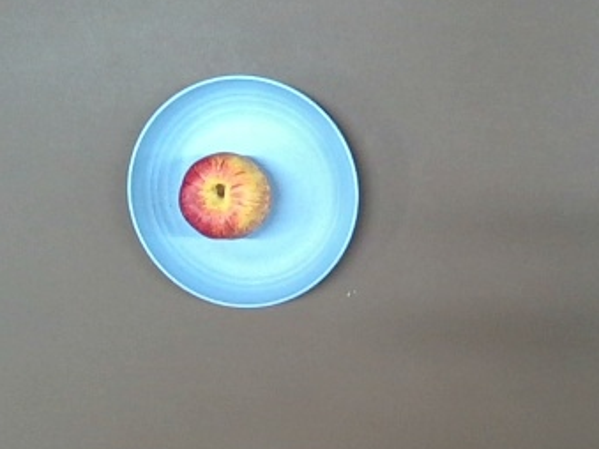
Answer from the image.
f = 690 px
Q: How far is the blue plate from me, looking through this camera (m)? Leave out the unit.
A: 0.590
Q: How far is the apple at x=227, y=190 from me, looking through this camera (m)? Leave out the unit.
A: 0.549
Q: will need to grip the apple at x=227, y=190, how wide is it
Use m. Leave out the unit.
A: 0.074
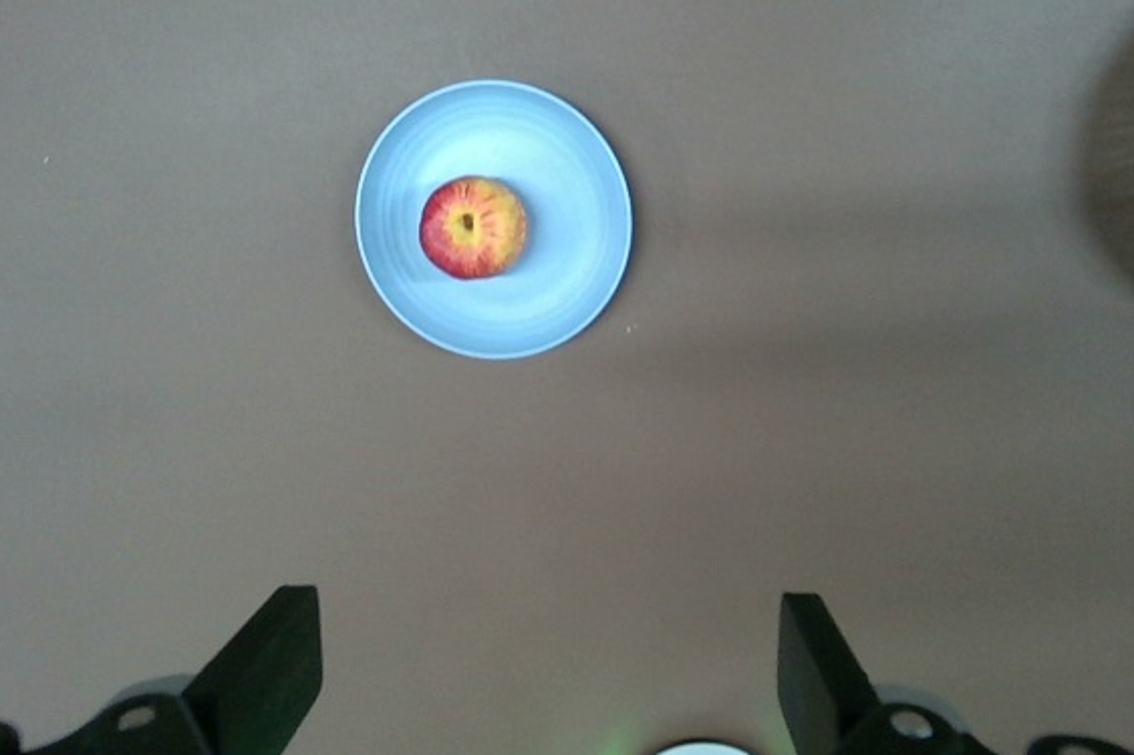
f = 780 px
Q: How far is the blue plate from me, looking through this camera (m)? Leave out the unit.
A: 0.560
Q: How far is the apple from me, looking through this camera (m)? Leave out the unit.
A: 0.522
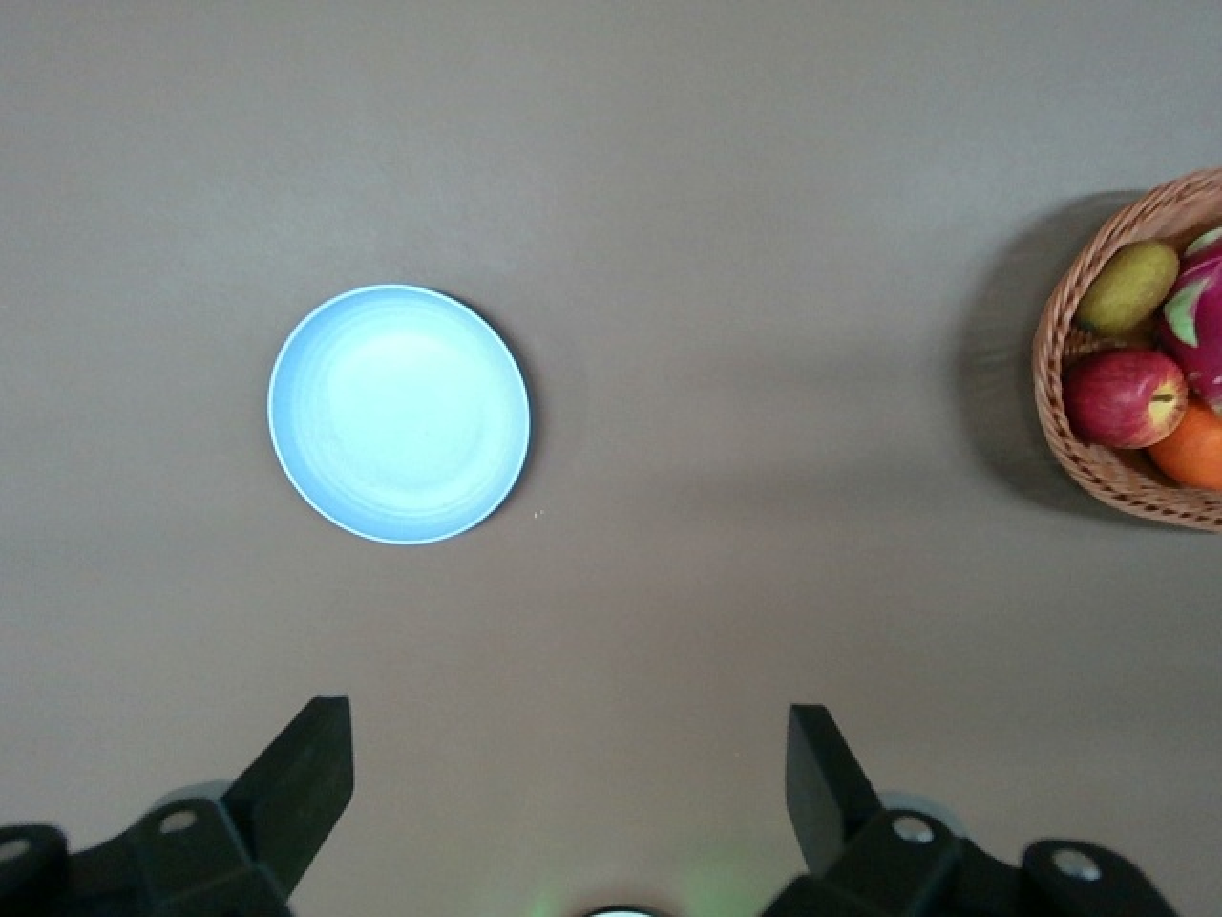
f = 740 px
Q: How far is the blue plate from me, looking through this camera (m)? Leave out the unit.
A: 0.575
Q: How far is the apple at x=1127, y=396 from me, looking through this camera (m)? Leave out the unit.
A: 0.499
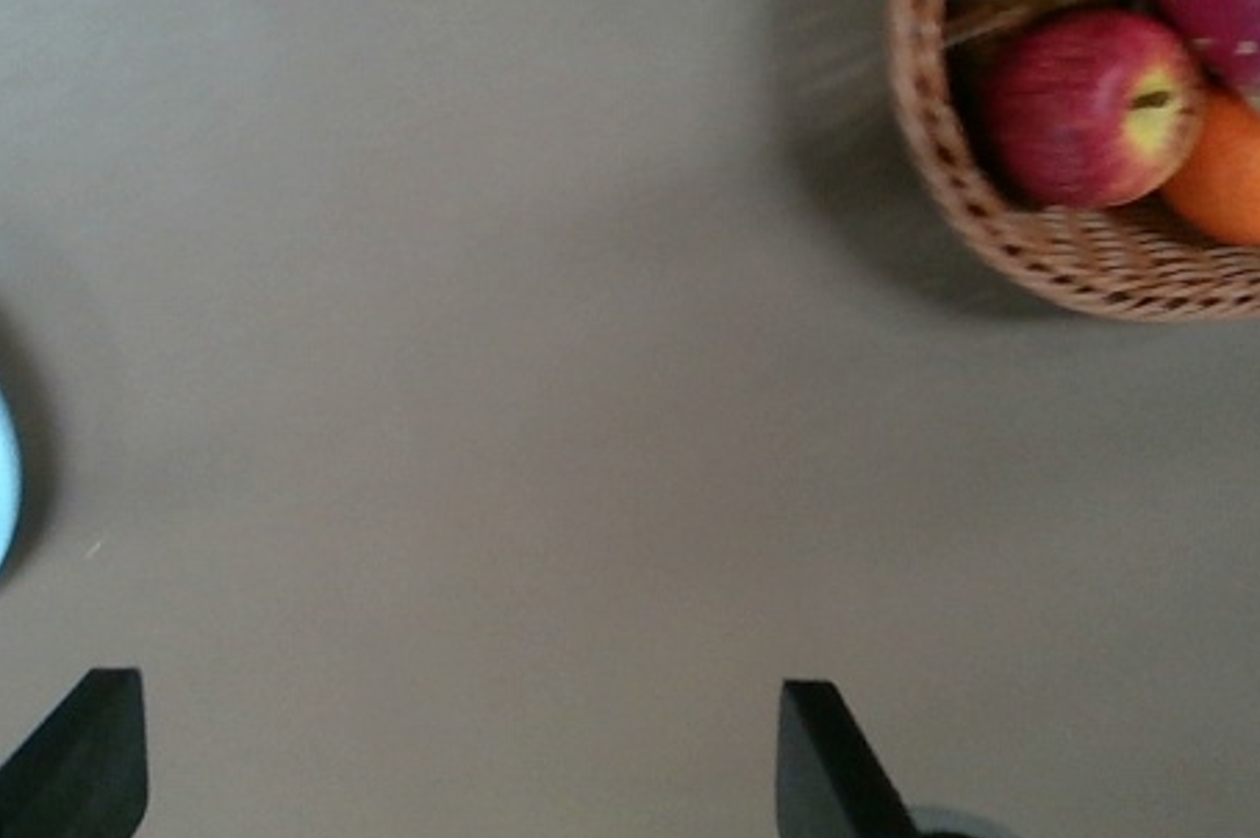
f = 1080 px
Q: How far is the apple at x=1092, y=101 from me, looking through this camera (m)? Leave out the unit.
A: 0.360
